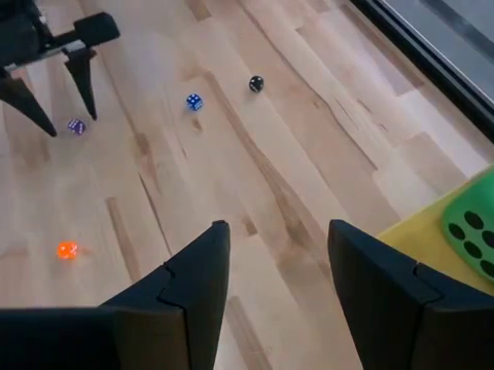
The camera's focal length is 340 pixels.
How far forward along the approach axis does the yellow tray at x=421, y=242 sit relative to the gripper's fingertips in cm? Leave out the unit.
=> 18.4
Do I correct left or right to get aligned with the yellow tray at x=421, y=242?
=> right
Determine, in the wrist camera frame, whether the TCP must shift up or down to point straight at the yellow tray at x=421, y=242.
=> down
